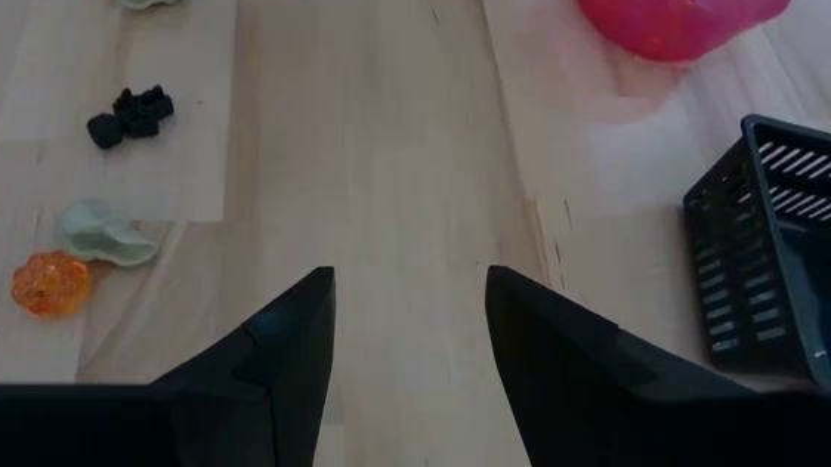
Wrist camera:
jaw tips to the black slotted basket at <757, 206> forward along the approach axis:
8.2 centimetres.
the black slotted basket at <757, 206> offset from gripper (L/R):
Right 14.7 centimetres.
